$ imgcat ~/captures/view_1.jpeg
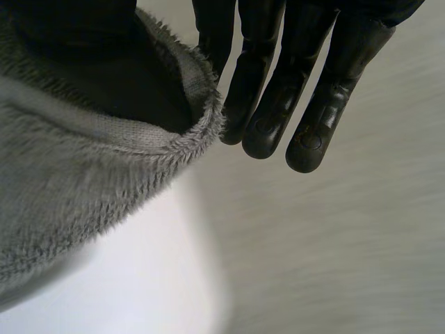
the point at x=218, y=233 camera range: 0.651m
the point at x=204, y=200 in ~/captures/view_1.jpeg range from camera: 0.642m
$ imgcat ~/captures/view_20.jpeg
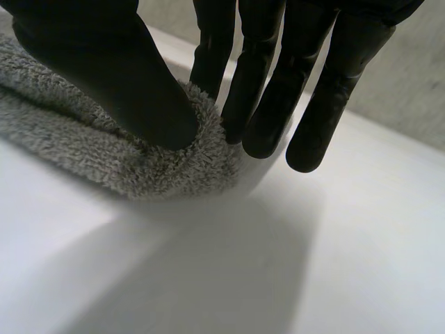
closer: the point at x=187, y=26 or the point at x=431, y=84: the point at x=431, y=84
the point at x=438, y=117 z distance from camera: 0.528m
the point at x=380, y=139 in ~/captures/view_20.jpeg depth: 0.494m
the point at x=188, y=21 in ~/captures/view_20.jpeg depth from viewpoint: 0.711m
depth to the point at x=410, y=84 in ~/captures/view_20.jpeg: 0.533m
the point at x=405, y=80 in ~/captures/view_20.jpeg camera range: 0.536m
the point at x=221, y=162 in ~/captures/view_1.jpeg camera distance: 0.618m
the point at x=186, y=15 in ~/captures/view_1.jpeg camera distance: 0.643m
